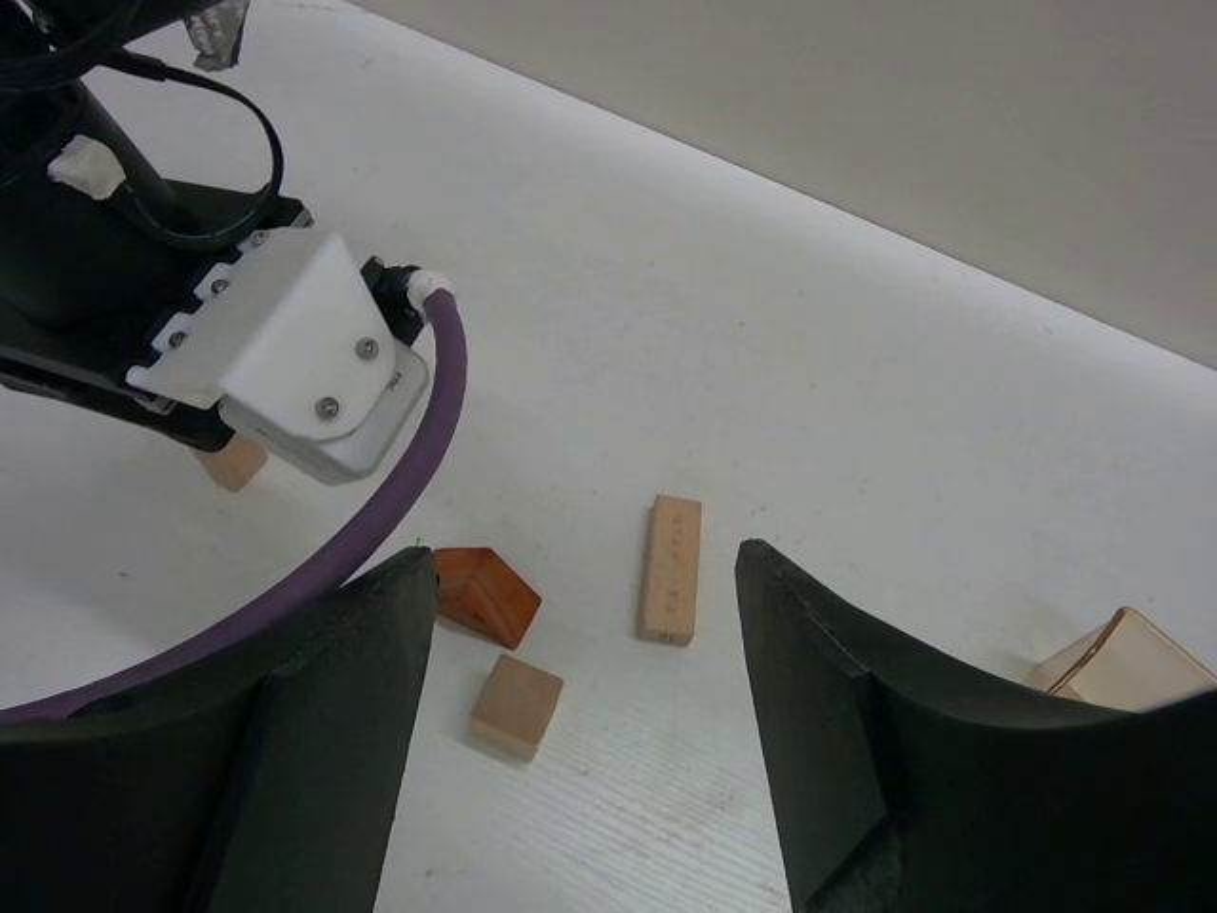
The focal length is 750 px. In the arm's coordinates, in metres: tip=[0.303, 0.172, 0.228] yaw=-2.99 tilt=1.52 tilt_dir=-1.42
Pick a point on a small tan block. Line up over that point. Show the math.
Small tan block: pixel (518, 702)
Spot straight below the gripper: (530, 803)
Gap right in the picture ~ -0.009 m
Gap up in the picture ~ 0.032 m
Picture right, in the arm's axes = (cos(yaw), sin(yaw)) = (cos(-2.99), sin(-2.99)) = (-0.989, -0.151)
Picture up, in the arm's axes = (-sin(yaw), cos(yaw)) = (0.151, -0.989)
Move = gap right * picture right + gap up * picture up = -0.009 * (-0.989, -0.151) + 0.032 * (0.151, -0.989) = (0.014, -0.030) m
Goal = tip + move = (0.303, 0.172) + (0.014, -0.030) = (0.317, 0.142) m
Distance to move = sqrt(0.014**2 + (-0.030)**2) = 0.033 m
Lined up before moving (within 0.02 m)? 0.033 >= 0.02, so no
